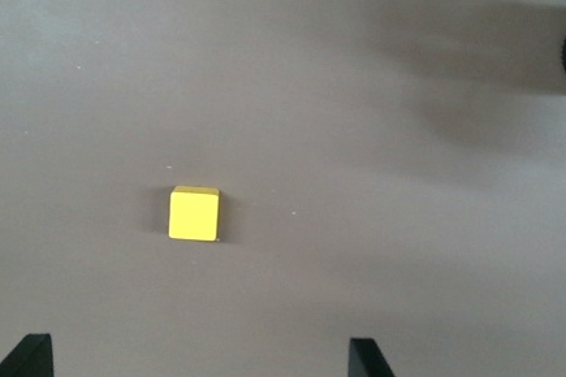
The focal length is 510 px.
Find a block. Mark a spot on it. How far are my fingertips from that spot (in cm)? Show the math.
Where the fingertips would meet: pixel (205, 350), depth: about 16.4 cm
Block: pixel (194, 213), depth: about 52.9 cm
Forward = object depth - fingertip depth = 52.9 - 16.4 = 36.5 cm
Right of the fingertips: about -3.6 cm
Down from the fingertips: about -1.1 cm
Straight-line distance = sqrt(forward^2 + right^2 + down^2) = sqrt(36.5^2 + (-3.6)^2 + (-1.1)^2) = 36.7 cm
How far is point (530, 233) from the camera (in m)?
0.580
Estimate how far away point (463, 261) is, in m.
0.584
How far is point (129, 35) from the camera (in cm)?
56.2
